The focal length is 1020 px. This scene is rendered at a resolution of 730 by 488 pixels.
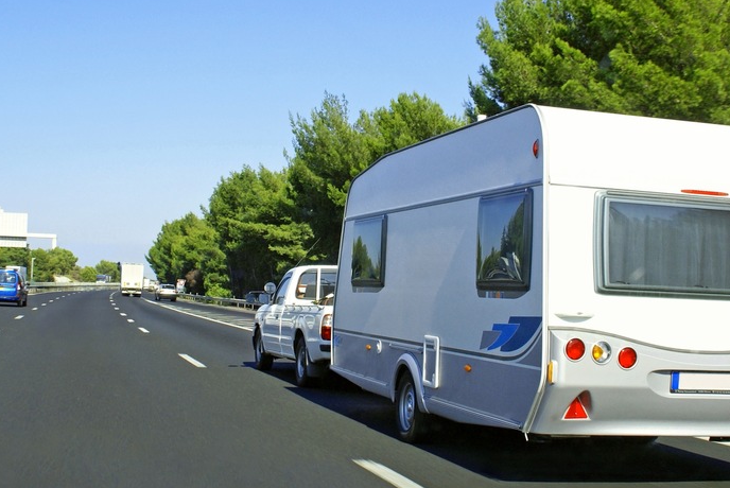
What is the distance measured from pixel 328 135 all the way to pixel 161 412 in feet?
129

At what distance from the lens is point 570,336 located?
720 centimetres

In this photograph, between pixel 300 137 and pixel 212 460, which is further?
pixel 300 137

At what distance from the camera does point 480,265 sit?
8.33 meters

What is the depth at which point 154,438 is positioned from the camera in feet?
30.9

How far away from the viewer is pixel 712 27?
25.6 meters

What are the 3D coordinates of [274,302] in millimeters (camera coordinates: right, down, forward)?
(-1481, 957, 16737)

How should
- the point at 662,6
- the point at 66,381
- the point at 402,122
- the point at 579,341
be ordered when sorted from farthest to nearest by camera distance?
the point at 402,122 > the point at 662,6 > the point at 66,381 > the point at 579,341

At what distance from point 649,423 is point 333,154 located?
136 ft

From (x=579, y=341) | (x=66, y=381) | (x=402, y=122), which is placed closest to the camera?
(x=579, y=341)

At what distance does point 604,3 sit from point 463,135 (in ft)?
68.4

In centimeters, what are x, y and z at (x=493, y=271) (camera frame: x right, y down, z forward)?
(102, 21, 804)

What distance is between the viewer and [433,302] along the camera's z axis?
924cm

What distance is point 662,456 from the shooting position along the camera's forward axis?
30.6ft

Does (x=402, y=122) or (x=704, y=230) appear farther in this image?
(x=402, y=122)

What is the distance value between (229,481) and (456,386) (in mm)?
2134

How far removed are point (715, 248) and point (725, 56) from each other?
18.7m

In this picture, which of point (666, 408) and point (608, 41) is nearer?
point (666, 408)

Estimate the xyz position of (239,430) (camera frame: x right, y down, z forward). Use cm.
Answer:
(-123, 182, 1011)

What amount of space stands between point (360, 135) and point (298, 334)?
34.1 meters

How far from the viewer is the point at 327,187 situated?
49.4 m

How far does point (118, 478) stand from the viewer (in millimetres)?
7532

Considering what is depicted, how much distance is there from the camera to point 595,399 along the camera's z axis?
7294 millimetres
